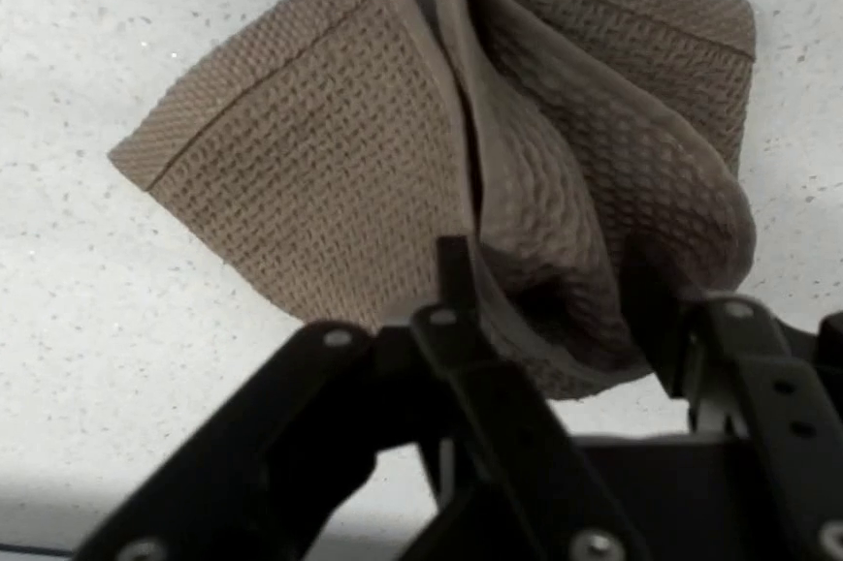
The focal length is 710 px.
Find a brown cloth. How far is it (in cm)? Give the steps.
Location: (346, 140)
Edges: (137, 130), (741, 130)
Size in pixels = 741 - 137 = 604 px
Real size ≈ 19.6 cm
Depth = focal length × real size / size in pixels = 710 × 19.6 / 604 = 23.0 cm
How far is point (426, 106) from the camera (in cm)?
20.6
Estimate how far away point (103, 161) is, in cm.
25.8
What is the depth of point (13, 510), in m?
0.395
